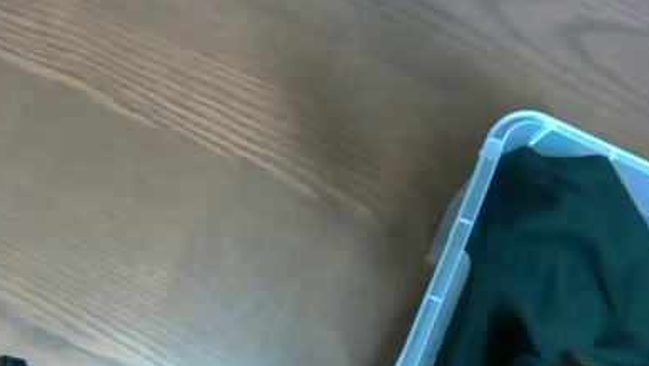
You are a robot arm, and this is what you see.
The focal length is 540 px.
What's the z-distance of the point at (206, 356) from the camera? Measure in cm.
42.1cm.
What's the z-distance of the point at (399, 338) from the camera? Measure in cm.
44.2cm.
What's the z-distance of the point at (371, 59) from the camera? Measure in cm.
50.6cm.
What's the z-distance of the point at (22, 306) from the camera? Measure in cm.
41.6cm.
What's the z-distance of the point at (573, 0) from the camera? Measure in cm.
54.5cm.
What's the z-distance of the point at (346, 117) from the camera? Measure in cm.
48.8cm.
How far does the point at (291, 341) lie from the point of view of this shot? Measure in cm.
43.2cm.
